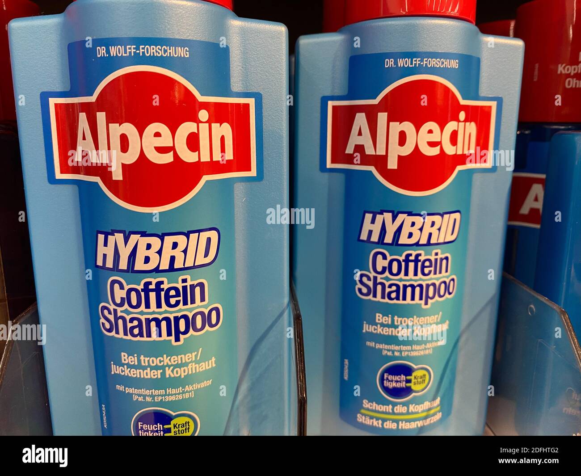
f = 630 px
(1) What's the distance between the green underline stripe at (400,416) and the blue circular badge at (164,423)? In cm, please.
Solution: 8.4
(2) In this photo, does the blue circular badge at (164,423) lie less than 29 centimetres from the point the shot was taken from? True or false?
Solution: True
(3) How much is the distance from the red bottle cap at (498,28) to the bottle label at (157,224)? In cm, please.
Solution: 16.2
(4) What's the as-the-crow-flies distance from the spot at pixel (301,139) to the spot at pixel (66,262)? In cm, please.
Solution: 9.0
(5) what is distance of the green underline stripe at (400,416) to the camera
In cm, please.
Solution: 22.7
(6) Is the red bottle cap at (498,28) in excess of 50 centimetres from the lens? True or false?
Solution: False
